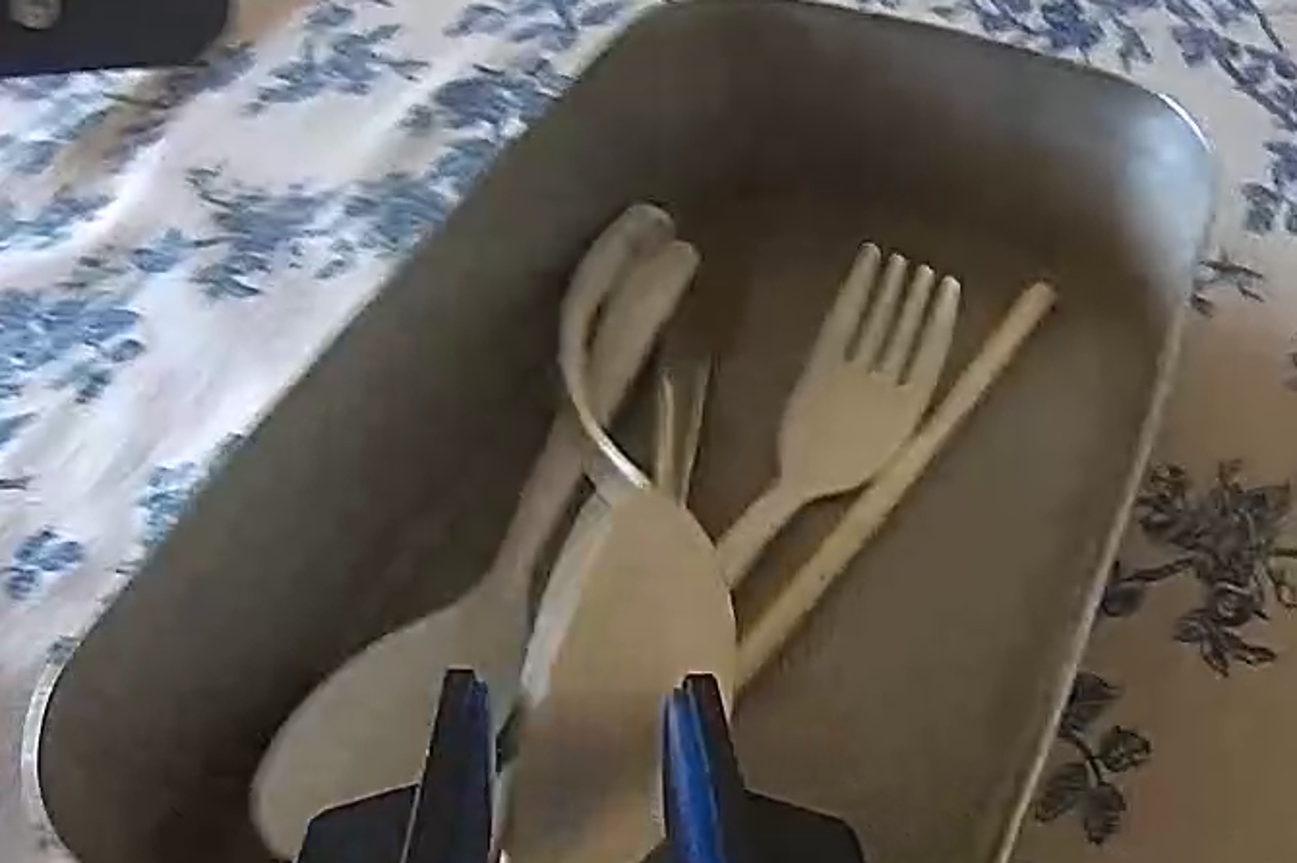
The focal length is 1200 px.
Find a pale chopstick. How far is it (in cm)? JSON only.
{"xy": [908, 465], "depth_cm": 21.4}
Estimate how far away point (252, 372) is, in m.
0.264
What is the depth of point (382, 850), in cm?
9.0
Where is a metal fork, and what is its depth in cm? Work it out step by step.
Position in the image: (887, 333)
Opposite edges: (786, 403), (893, 453)
Apparent size = √((893 − 786)² + (453 − 403)²) = 118 px
Actual size ≈ 2.3 cm
Depth = focal length × actual size ÷ apparent size = 1200 × 2.3 ÷ 118 = 23.4 cm
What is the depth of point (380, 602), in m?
0.214
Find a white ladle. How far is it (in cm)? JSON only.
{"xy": [361, 736], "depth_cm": 18.5}
